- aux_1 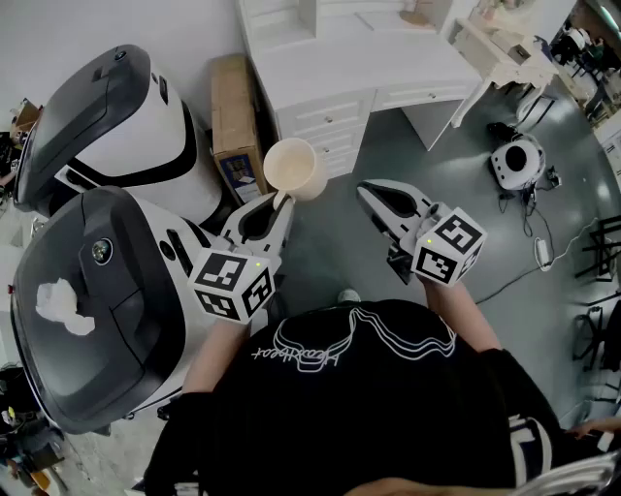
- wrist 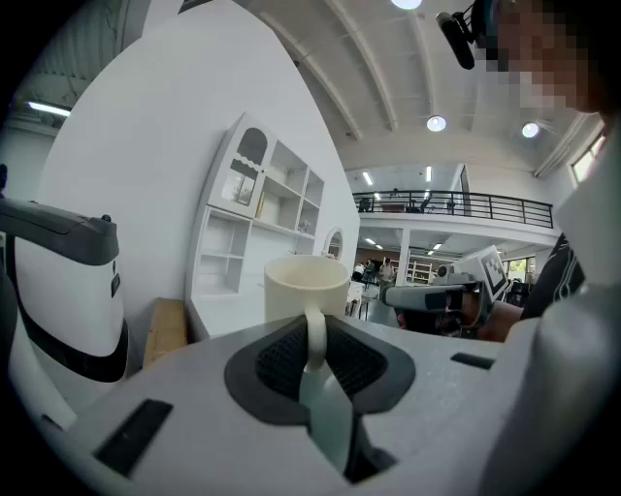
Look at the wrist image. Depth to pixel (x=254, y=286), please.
116 cm
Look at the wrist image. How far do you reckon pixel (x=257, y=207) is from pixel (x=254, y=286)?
64 cm
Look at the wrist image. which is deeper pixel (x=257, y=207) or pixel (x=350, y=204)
pixel (x=350, y=204)
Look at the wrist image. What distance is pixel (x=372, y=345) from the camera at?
7 cm
